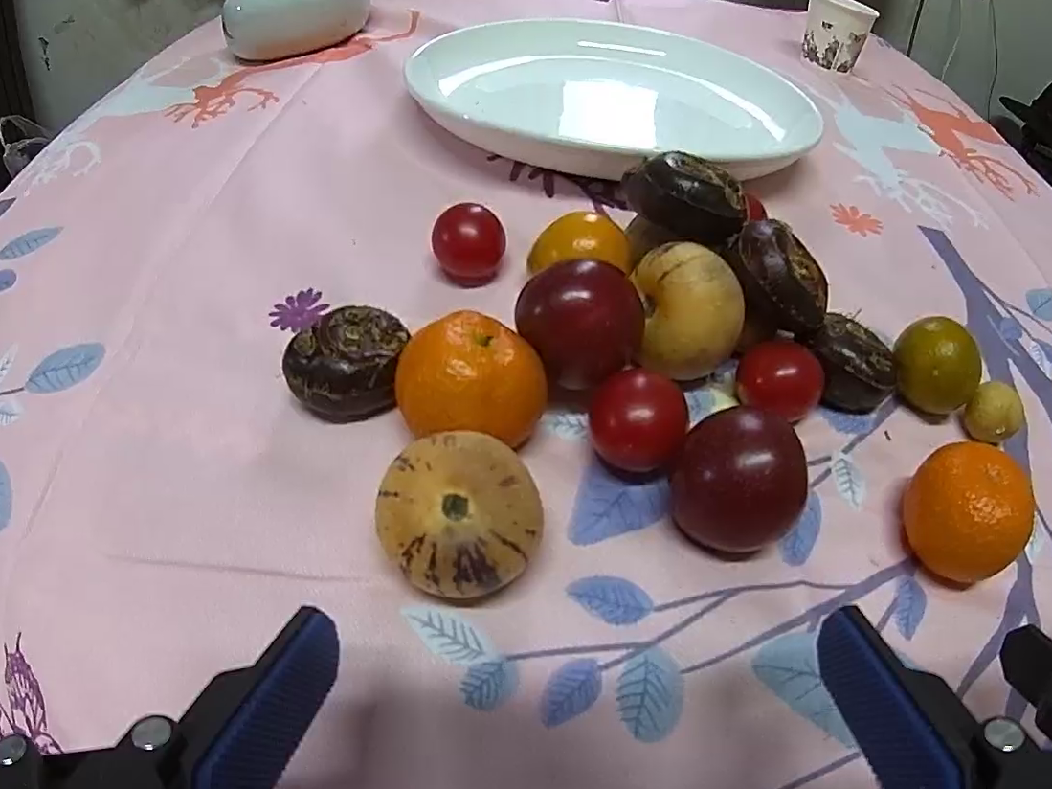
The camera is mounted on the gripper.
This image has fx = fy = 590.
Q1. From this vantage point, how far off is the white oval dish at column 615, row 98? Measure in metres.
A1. 0.337 metres or so.

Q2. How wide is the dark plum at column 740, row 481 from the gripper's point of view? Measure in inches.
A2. I'd say 1.5 inches.

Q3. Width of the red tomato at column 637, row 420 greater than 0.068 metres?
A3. no

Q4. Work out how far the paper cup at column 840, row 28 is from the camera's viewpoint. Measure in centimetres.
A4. Estimated at 41.0 centimetres.

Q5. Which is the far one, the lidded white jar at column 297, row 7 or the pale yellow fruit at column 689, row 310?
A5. The lidded white jar, I'd say.

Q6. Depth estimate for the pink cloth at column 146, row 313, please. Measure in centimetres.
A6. 19.8 centimetres from the camera.

